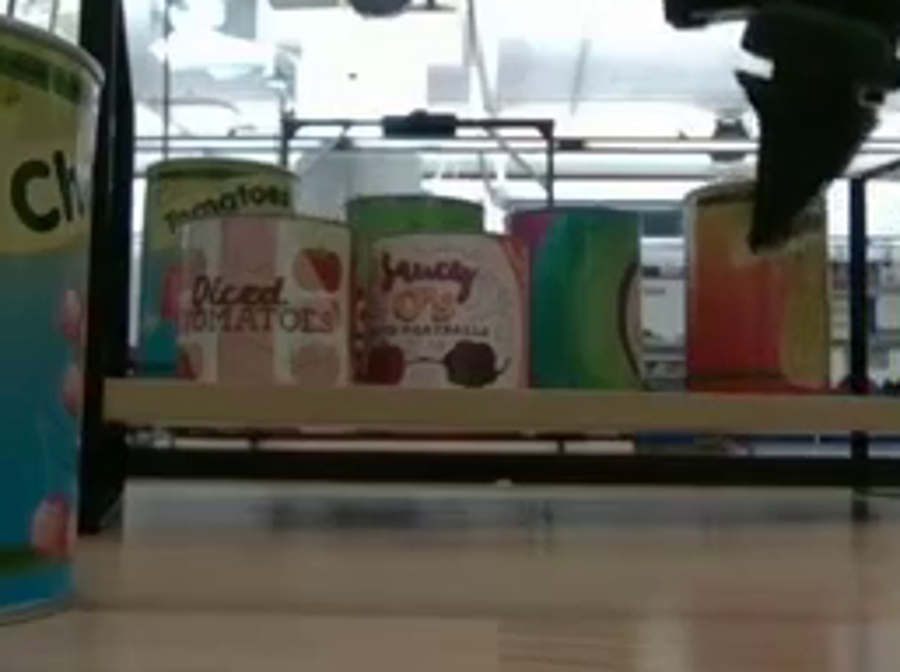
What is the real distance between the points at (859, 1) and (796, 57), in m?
0.075
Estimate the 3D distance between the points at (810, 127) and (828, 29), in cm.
5.6
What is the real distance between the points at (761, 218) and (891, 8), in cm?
10.6
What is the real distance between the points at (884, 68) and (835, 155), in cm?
5.2
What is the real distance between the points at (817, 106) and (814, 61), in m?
0.045
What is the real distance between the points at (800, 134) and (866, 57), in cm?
5.7
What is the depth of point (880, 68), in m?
0.427
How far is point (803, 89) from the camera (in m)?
0.455
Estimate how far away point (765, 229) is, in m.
0.495
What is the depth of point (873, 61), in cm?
42.7
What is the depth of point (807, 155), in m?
0.479
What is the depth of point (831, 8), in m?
0.431
